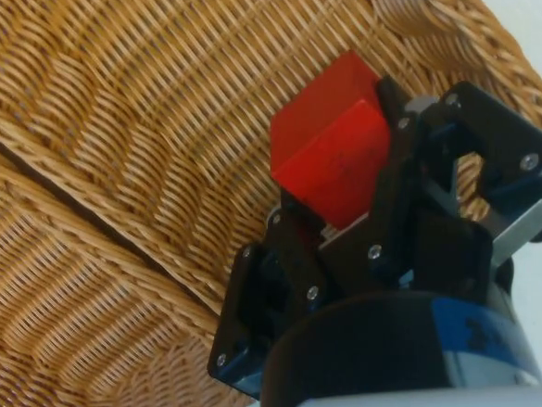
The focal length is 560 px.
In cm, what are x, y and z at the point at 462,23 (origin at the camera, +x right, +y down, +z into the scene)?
(8.1, -7.5, 23.9)

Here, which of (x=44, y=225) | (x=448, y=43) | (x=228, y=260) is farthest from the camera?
(x=228, y=260)

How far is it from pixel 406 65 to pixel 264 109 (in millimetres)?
76

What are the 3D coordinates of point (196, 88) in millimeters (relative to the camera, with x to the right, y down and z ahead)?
(-38, -60, 295)

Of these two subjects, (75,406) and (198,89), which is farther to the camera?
(75,406)

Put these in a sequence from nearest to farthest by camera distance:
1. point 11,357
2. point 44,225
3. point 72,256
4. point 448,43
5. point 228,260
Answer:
point 448,43 < point 44,225 < point 228,260 < point 72,256 < point 11,357

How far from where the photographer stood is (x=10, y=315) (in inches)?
15.47

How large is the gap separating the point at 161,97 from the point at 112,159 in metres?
0.043

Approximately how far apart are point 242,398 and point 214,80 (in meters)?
0.189

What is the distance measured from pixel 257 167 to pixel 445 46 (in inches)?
4.55

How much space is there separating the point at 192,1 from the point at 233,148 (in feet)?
0.257

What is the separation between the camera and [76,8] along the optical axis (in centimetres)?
27.6

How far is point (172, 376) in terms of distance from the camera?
0.397 meters

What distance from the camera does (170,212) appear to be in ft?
0.975

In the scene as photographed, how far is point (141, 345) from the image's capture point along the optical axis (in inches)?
15.84

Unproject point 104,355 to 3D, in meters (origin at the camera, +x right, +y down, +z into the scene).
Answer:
(-0.120, 0.109, 0.408)

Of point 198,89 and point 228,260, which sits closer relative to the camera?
point 198,89

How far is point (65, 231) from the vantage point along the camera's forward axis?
28.5cm

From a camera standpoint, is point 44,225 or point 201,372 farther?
point 201,372

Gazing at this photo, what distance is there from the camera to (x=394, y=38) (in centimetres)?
27.8

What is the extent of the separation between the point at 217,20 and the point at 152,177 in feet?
0.282

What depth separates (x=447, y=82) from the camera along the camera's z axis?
0.943 ft

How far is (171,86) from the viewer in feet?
0.969
